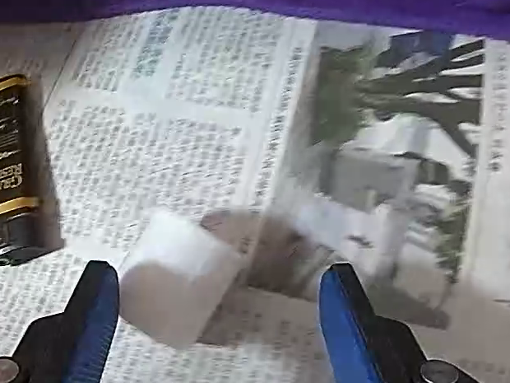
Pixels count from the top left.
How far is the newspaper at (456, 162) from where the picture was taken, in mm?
I'd say 137 mm.
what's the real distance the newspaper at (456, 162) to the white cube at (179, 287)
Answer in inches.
Roughly 3.4 in.
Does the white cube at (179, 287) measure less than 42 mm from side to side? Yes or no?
yes
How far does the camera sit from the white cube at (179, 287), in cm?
12.2 cm.
